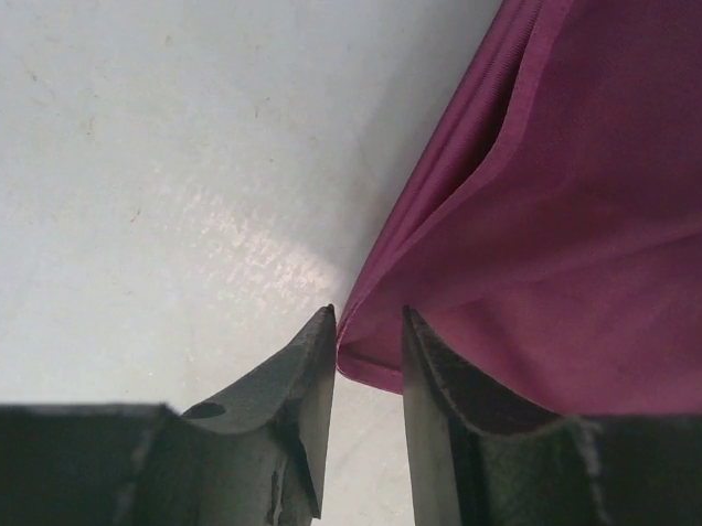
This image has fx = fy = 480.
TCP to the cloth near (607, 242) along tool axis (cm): 2.3
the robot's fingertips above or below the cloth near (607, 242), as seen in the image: below
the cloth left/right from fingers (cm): 7.9 right
